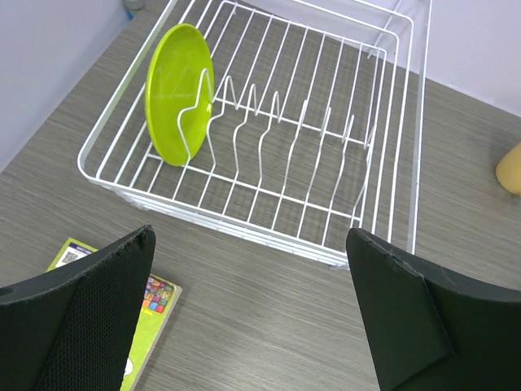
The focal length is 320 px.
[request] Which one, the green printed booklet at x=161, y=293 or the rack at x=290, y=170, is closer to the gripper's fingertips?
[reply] the green printed booklet
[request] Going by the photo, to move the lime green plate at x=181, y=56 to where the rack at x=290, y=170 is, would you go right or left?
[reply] right
